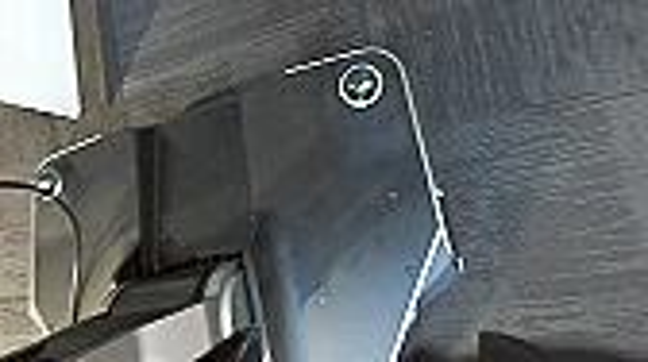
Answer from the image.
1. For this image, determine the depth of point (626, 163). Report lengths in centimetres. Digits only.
56.4
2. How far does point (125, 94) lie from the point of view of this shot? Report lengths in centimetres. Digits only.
87.4
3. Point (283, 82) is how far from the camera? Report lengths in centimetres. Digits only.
47.5
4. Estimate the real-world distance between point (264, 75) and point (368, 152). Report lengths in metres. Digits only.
0.445
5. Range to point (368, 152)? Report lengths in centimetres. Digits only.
42.2
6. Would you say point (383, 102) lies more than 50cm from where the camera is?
No.
